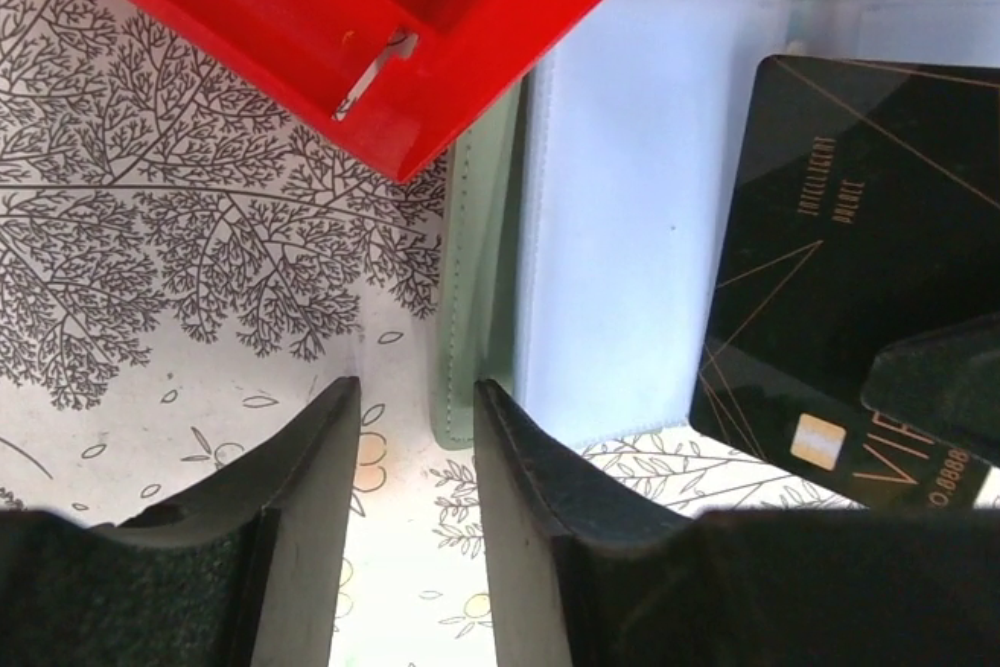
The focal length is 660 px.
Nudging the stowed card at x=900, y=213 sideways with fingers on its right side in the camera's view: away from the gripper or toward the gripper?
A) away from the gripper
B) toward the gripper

B

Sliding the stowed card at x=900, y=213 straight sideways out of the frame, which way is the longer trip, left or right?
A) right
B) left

B

